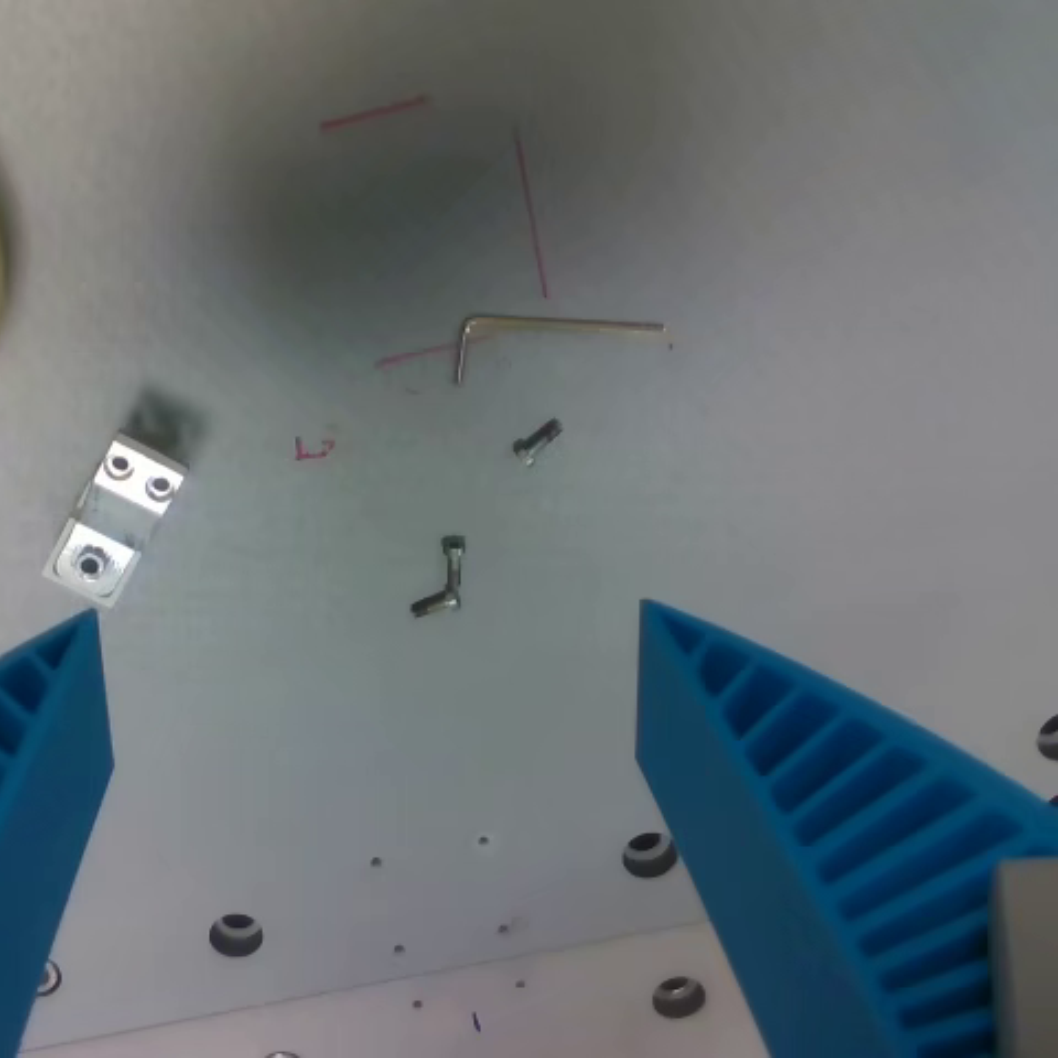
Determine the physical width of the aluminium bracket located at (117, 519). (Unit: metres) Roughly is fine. 0.02
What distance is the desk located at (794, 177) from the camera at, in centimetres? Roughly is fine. 35
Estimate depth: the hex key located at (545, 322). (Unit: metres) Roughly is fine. 0.37
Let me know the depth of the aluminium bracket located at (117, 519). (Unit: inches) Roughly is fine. 14
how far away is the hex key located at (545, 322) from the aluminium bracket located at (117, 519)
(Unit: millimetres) 129
